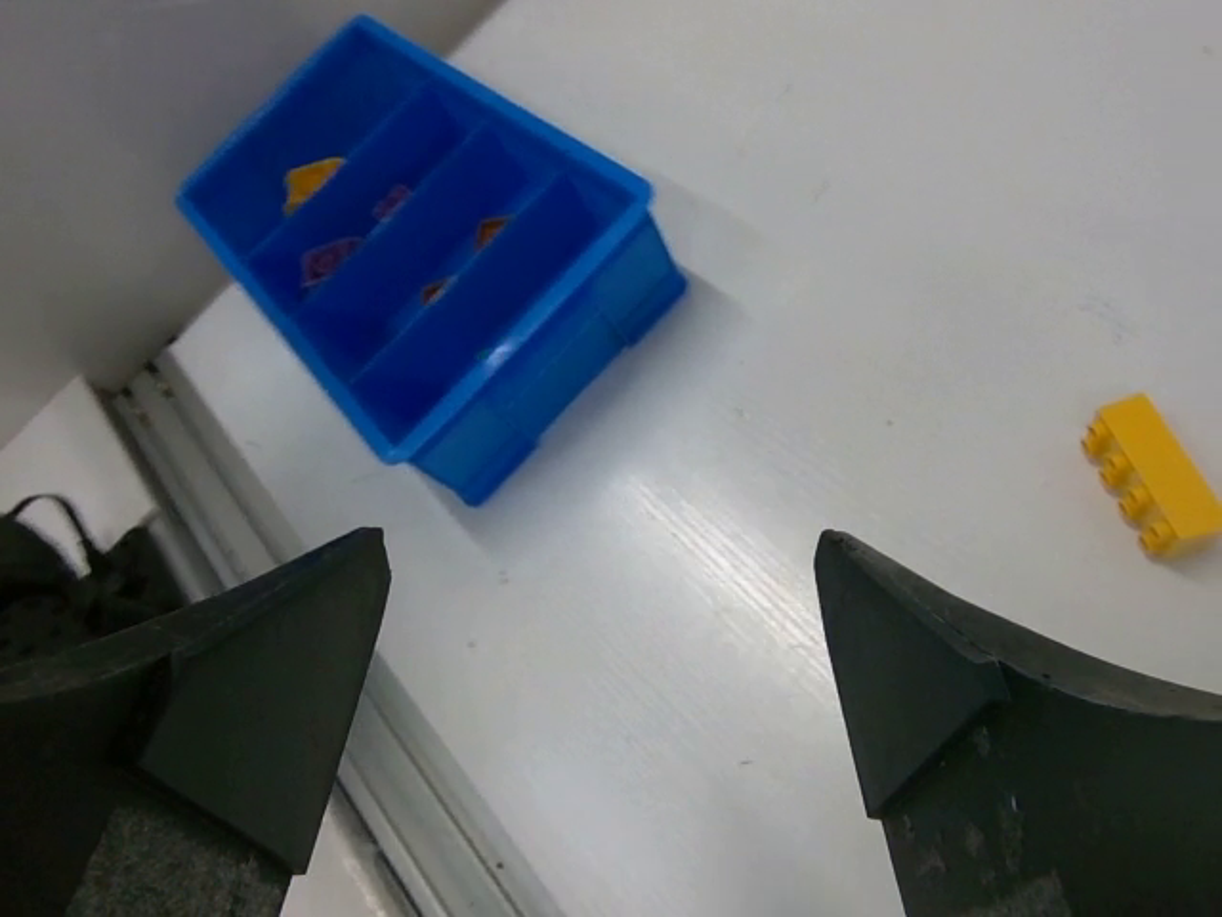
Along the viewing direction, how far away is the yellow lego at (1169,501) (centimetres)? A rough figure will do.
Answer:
It's about 29 centimetres away.
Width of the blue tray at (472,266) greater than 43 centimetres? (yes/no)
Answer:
No
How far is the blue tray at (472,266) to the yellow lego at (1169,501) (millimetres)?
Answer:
roughly 365 millimetres
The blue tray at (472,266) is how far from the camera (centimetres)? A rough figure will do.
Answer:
Maybe 44 centimetres.
